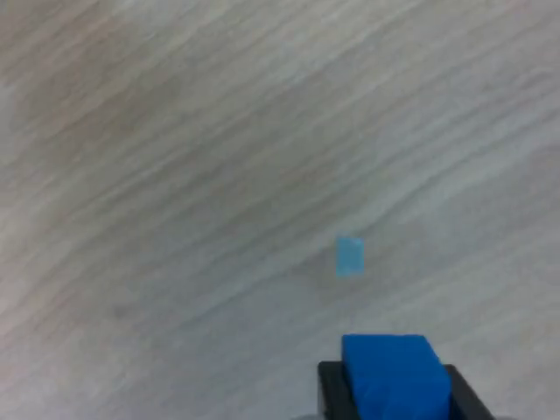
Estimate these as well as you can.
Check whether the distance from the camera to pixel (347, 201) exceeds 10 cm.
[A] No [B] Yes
[B]
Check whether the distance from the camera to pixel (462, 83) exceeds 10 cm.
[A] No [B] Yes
[B]
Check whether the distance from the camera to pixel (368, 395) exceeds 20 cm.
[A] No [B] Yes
[A]
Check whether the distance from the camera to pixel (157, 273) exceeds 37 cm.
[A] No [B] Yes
[A]
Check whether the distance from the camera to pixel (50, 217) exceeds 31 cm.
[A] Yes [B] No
[B]
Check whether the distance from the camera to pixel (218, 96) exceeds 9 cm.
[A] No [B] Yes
[B]
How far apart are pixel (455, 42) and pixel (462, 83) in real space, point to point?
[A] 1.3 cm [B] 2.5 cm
[A]
